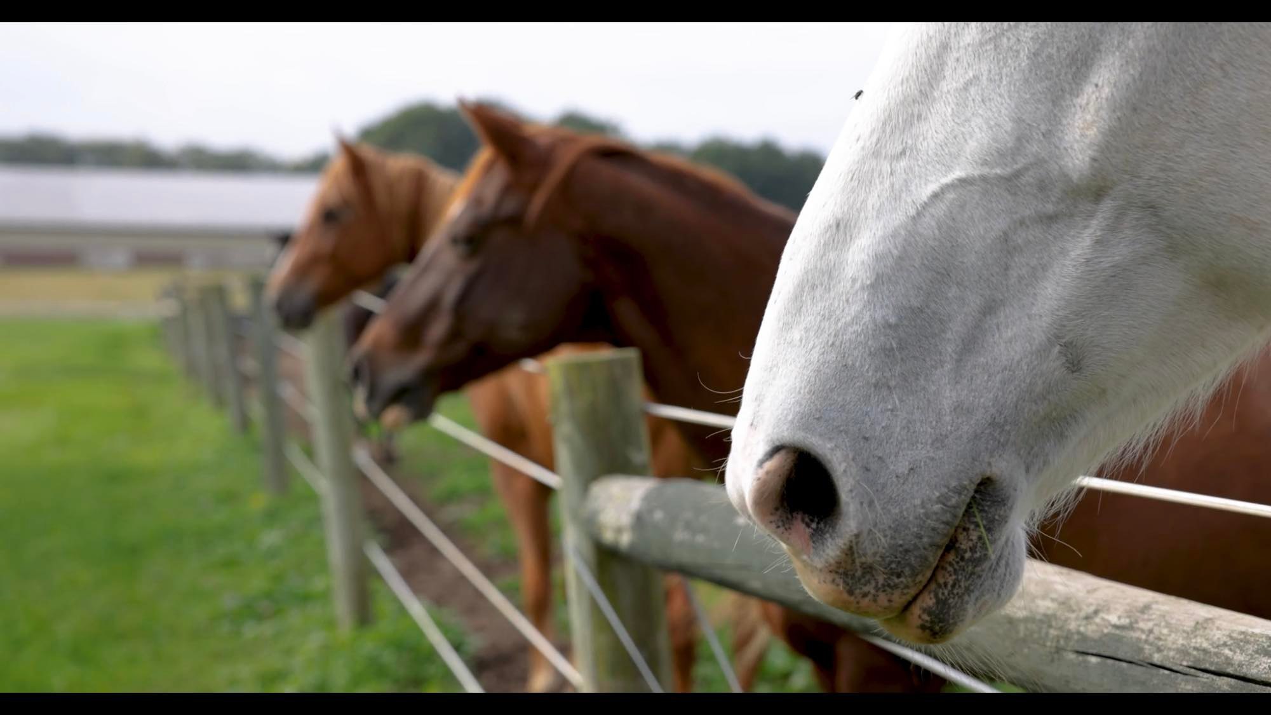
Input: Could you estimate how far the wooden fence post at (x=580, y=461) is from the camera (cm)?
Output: Approx. 149.1 cm.
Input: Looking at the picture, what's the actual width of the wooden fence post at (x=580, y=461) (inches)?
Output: Approx. 5.3 in.
